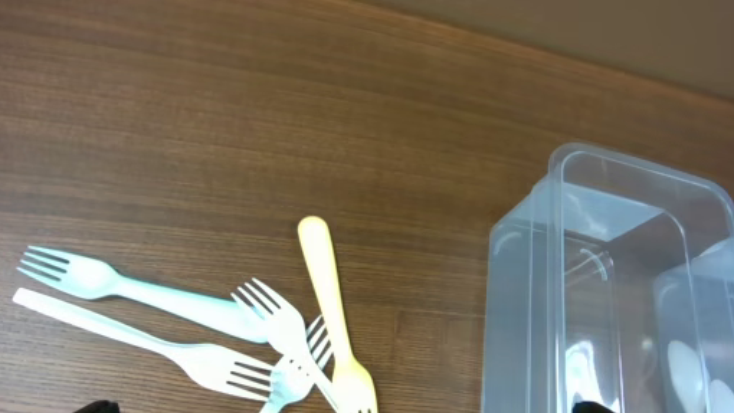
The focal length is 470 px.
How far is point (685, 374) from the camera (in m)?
0.345
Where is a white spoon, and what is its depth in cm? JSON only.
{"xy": [688, 382], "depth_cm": 34.3}
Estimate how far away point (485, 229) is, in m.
0.372
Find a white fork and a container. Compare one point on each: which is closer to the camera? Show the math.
White fork: at (222, 370), depth ~ 29.1 cm
Container: at (609, 291), depth ~ 37.6 cm
Depths: 29.1 < 37.6
Closer to the camera: white fork
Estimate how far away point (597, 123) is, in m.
0.438
